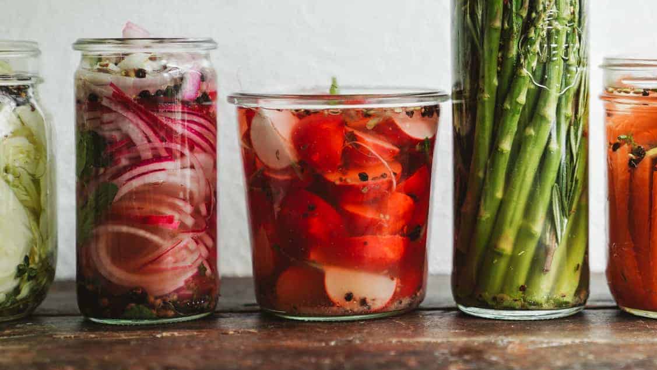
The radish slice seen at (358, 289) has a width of 18 mm.
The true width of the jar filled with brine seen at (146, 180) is 65 mm.
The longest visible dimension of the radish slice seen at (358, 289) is 34 mm.
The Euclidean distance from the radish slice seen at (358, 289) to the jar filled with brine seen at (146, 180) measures 112 mm.
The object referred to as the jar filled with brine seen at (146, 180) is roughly 133 mm long.
